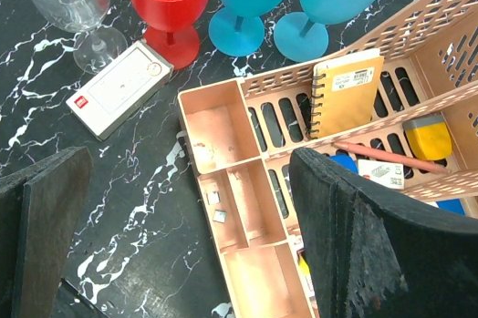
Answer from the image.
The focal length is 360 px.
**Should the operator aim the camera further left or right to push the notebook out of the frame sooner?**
left

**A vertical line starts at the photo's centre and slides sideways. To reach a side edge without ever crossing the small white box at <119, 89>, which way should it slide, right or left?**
right

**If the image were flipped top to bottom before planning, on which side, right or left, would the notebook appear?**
right

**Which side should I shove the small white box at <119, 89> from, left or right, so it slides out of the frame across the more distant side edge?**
left

